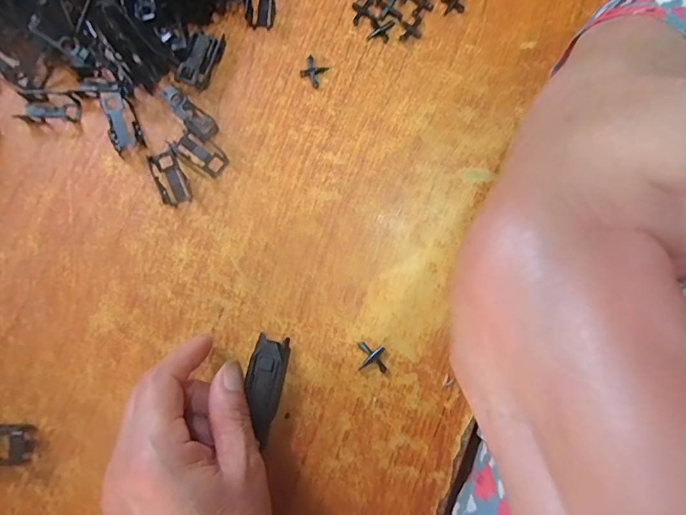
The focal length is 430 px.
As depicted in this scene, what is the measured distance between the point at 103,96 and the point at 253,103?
105 millimetres

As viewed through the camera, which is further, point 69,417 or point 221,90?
point 221,90

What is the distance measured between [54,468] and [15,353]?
0.256 feet

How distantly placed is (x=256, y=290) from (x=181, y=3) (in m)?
0.211

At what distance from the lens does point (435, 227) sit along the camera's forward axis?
289mm

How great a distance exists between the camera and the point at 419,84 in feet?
1.008

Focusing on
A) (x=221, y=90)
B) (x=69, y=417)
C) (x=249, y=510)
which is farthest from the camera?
(x=221, y=90)

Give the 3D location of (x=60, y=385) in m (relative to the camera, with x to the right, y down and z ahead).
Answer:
(-0.182, 0.083, 0.277)

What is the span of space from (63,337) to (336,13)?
0.969 ft

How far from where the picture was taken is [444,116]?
302mm

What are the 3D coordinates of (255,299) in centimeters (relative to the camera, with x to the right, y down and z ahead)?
(-5.8, 2.7, 28.4)

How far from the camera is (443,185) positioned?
0.965 ft

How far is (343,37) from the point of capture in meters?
0.314

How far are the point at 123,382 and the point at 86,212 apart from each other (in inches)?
4.66

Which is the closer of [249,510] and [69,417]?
[249,510]

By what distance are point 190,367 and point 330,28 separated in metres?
0.253

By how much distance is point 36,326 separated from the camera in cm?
28.3

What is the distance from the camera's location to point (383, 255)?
0.946 ft

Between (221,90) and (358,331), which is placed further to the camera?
(221,90)

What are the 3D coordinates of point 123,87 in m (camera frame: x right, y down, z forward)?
(-0.152, -0.118, 0.299)

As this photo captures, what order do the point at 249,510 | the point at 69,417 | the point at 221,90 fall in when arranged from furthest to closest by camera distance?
the point at 221,90 > the point at 69,417 > the point at 249,510

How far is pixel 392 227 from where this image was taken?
0.290m

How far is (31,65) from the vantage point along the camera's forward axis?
0.310 metres
